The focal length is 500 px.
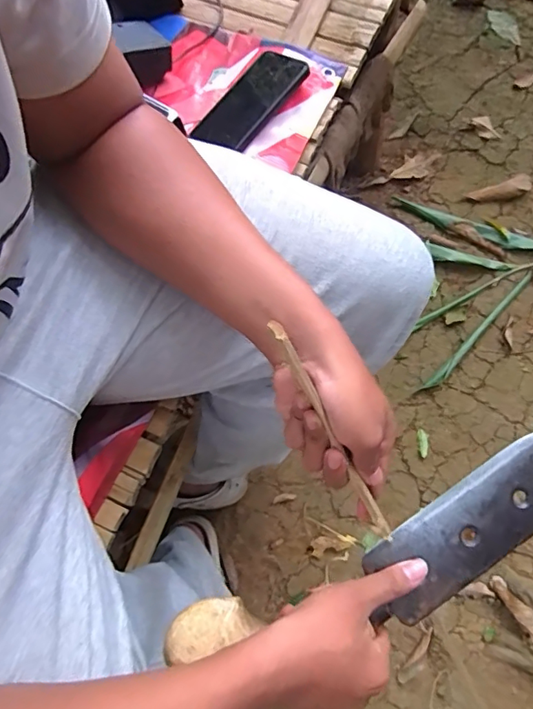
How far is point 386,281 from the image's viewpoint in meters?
0.43

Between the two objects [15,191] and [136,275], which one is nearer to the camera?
[15,191]

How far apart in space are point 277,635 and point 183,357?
0.22 metres

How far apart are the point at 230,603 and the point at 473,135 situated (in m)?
1.09

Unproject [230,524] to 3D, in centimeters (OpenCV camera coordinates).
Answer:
(-6.3, 30.9, 91.3)

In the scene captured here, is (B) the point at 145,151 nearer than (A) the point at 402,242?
Yes

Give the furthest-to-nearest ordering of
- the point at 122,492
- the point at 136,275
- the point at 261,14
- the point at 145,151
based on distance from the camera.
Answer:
the point at 261,14, the point at 122,492, the point at 136,275, the point at 145,151

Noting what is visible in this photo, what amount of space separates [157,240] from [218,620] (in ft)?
0.96

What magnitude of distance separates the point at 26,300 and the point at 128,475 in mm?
201

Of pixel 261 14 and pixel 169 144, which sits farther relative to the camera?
pixel 261 14

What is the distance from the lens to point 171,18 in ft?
2.21

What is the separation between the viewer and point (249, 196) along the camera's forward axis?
0.43 metres

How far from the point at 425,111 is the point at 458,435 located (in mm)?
730

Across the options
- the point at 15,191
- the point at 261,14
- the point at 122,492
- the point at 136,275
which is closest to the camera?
the point at 15,191

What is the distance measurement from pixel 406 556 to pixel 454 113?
1.04 metres

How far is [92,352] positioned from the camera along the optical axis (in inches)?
15.89

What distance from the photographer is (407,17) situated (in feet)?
2.76

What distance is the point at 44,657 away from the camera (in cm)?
37.8

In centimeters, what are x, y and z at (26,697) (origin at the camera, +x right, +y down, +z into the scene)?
(-15.2, 22.0, 33.4)

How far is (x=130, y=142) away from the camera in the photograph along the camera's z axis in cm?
36.6

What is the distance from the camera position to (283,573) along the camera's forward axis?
86.5 cm

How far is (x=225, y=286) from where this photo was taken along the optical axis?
0.37 metres

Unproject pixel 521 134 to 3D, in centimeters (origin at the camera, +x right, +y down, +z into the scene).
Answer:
(56.8, -49.0, 106.5)
